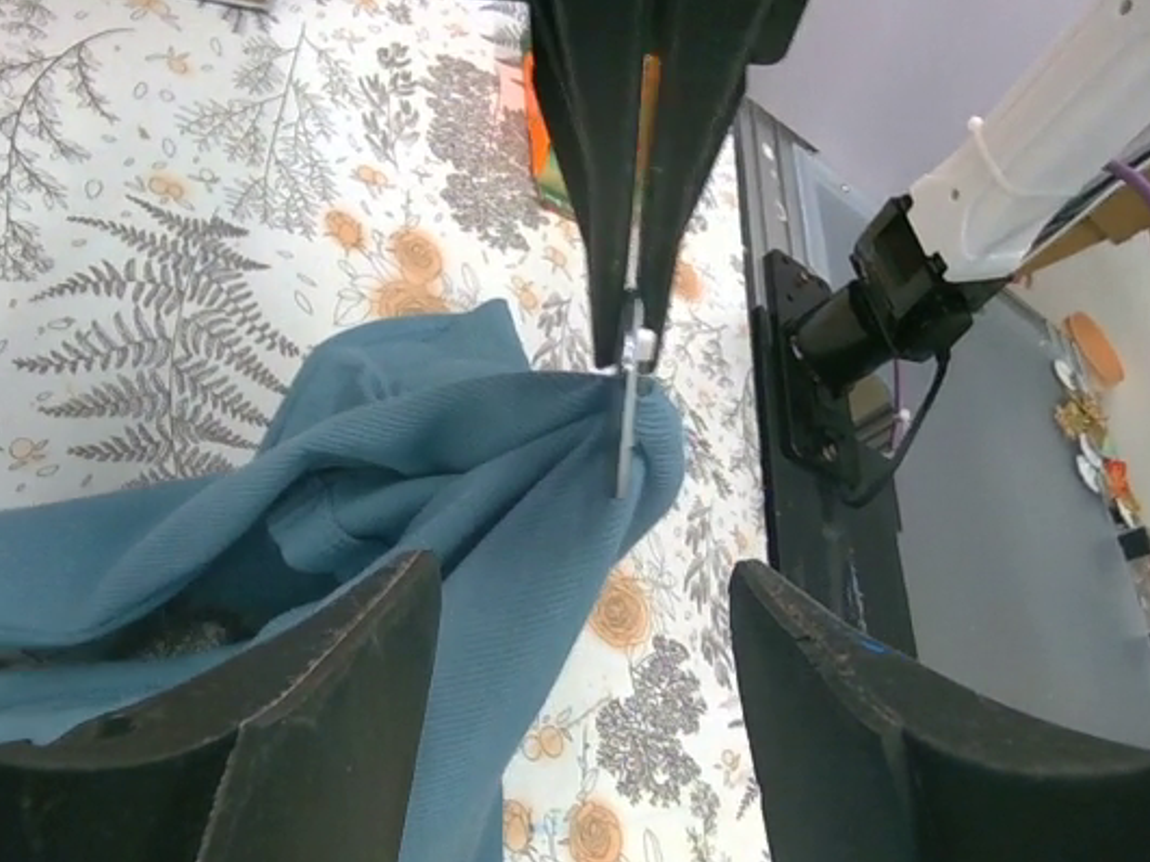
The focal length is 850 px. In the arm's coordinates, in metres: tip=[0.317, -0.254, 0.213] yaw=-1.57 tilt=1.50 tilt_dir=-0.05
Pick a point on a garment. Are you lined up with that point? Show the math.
Garment: pixel (416, 436)
Where the gripper would land if lowered vertically: (464, 655)
Offset right in the image ≈ -0.012 m
Offset up in the image ≈ 0.062 m
Image right, in the arm's axes = (cos(yaw), sin(yaw)) = (cos(-1.57), sin(-1.57)) = (0.001, -1.000)
Image up, in the arm's axes = (-sin(yaw), cos(yaw)) = (1.000, 0.001)
Move = offset right × image right + offset up × image up = -0.012 × (0.001, -1.000) + 0.062 × (1.000, 0.001) = (0.062, 0.012) m
Target = tip + move = (0.317, -0.254) + (0.062, 0.012) = (0.379, -0.242) m
Distance to move = √(0.062² + 0.012²) = 0.063 m
Lined up (within 0.02 m)? 0.063 ≥ 0.02, so no
